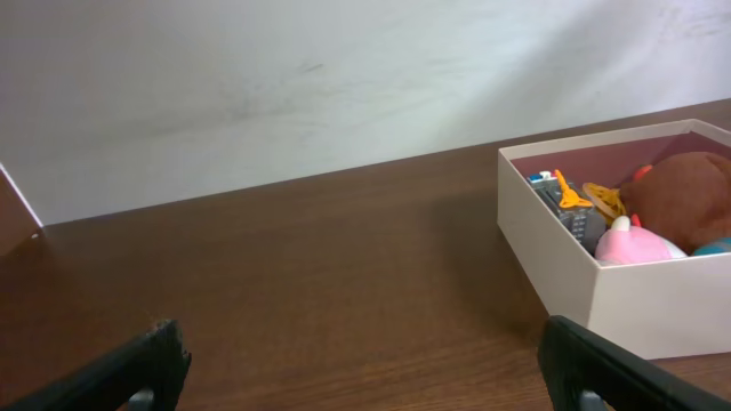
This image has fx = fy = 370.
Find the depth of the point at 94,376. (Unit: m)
approx. 0.07 meters
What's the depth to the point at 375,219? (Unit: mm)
approx. 481 millimeters
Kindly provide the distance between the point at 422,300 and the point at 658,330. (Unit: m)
approx. 0.17 meters
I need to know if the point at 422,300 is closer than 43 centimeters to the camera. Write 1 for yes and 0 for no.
1
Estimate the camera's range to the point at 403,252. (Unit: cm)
approx. 41 centimeters
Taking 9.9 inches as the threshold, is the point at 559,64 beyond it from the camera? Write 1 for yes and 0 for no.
1
